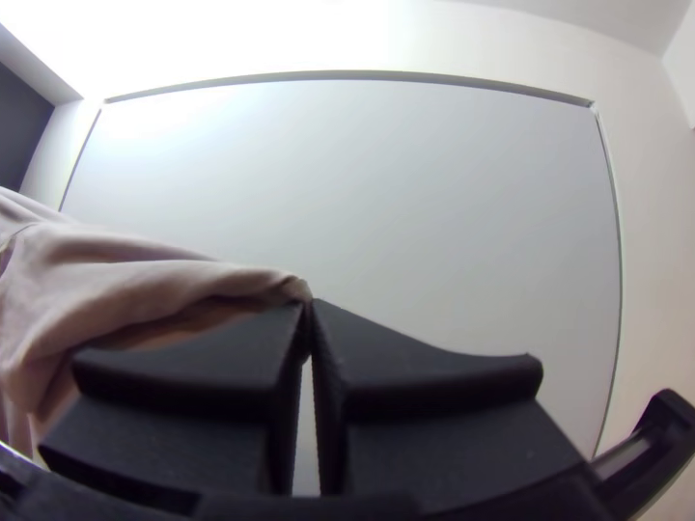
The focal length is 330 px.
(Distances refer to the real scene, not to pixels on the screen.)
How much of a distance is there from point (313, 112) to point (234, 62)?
401 mm

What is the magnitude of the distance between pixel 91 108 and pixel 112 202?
0.568m

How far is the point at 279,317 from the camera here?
0.083m

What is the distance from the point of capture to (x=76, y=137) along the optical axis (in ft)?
3.114

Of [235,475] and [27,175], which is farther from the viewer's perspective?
[27,175]

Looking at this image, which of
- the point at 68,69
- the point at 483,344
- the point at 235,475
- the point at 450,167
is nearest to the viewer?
the point at 235,475

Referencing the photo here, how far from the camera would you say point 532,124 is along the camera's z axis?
761mm

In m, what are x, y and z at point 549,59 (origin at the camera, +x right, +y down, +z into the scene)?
(0.702, -0.629, 0.798)

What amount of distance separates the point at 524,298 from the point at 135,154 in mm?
1191

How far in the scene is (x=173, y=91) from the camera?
918 millimetres

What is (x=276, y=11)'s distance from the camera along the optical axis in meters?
0.952

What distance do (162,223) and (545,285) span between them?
100.2 centimetres

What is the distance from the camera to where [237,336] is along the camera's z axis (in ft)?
0.213

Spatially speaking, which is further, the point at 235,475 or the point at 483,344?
the point at 483,344

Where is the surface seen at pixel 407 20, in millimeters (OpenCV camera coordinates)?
(229, -792, 889)

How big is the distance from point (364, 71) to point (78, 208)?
3.506 ft

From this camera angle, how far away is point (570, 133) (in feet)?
2.441

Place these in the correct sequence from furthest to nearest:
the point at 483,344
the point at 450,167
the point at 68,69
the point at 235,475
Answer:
the point at 68,69 → the point at 450,167 → the point at 483,344 → the point at 235,475

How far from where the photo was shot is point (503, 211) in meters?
0.727

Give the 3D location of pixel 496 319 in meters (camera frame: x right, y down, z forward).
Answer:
(0.334, 0.139, 0.683)

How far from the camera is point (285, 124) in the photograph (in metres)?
0.833

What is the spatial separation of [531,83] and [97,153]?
150.5cm

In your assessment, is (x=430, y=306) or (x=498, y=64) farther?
(x=498, y=64)
